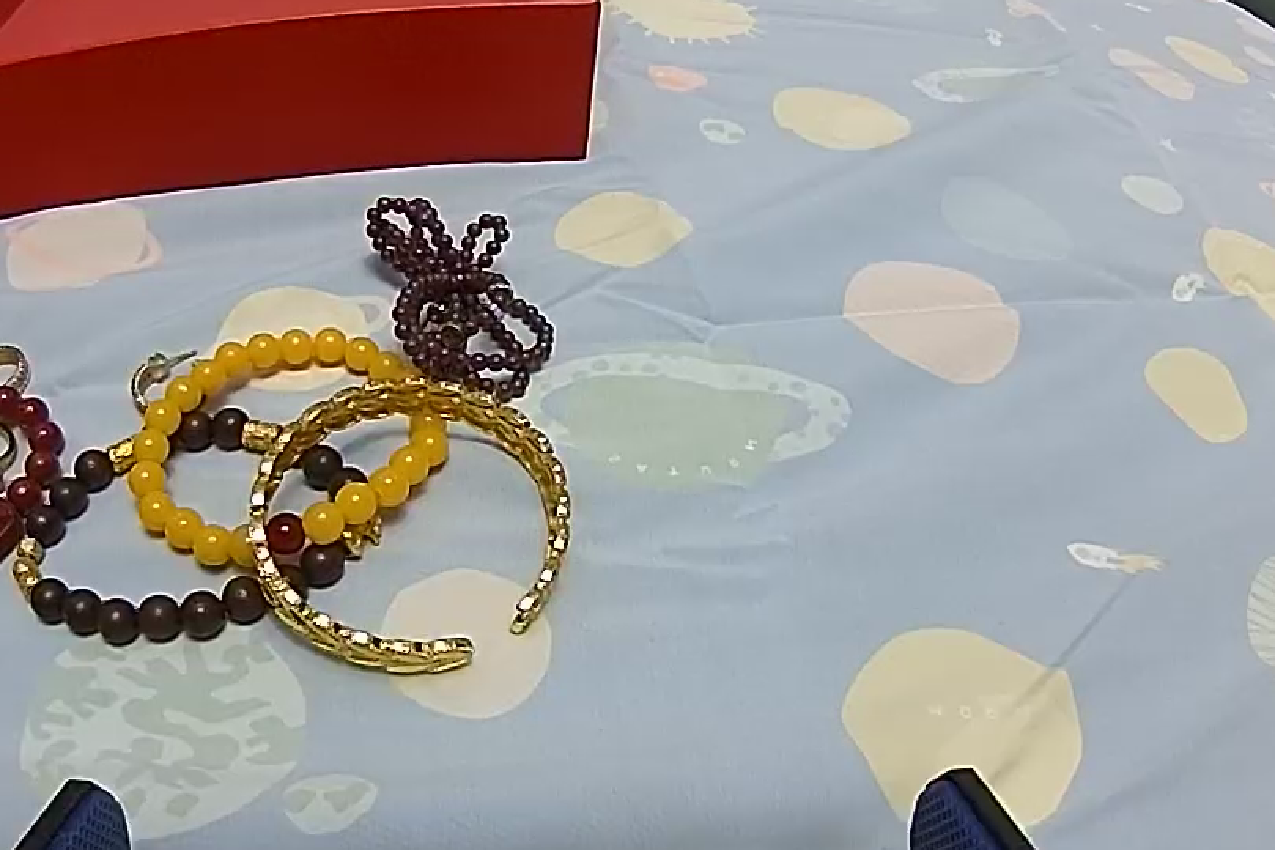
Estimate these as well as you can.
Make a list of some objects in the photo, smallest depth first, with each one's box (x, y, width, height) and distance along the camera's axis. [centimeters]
dark brown bead bracelet: [13, 449, 335, 198]; 16.5 cm
thin gold bangle: [246, 378, 325, 297]; 18.9 cm
yellow bead bracelet: [109, 327, 338, 241]; 19.0 cm

